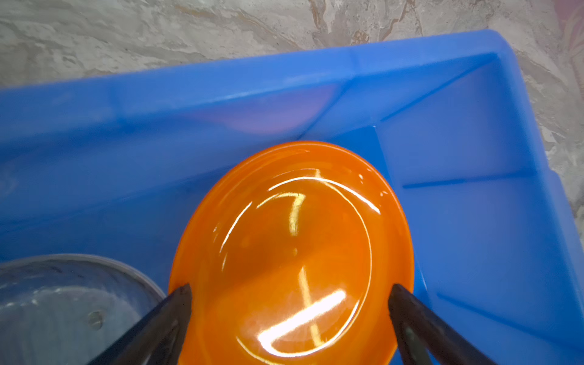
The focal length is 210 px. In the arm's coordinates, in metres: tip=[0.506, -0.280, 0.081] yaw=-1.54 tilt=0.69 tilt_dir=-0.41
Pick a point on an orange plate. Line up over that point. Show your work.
Orange plate: pixel (293, 252)
Where the gripper would land: (276, 279)
Error right in the picture: about 0.010 m
Error up in the picture: about 0.013 m
Picture right, in the arm's axes = (cos(yaw), sin(yaw)) = (cos(-1.54), sin(-1.54)) = (0.031, -1.000)
Picture up, in the arm's axes = (-sin(yaw), cos(yaw)) = (1.000, 0.031)
Move = error right * picture right + error up * picture up = 0.010 * (0.031, -1.000) + 0.013 * (1.000, 0.031) = (0.013, -0.010) m
Target = tip + move = (0.506, -0.280) + (0.013, -0.010) = (0.519, -0.290) m
Length of the move = sqrt(0.013^2 + (-0.010)^2) = 0.016 m
Lined up before the move (within 0.02 m)? 0.016 < 0.02, so yes
